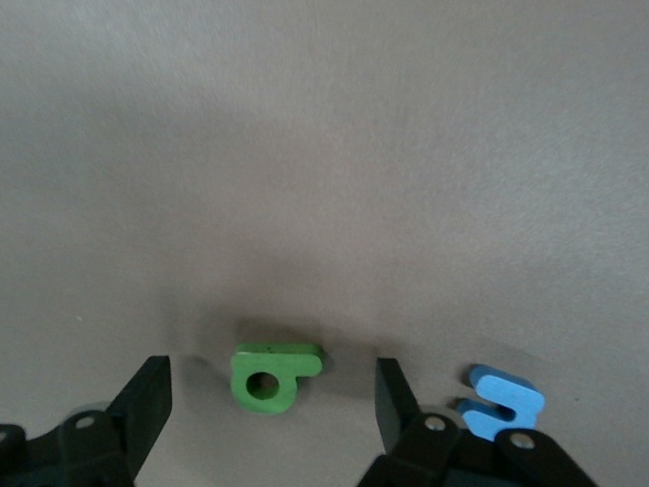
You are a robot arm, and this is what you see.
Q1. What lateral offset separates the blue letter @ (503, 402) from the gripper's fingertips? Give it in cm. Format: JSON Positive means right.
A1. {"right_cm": 8.0}

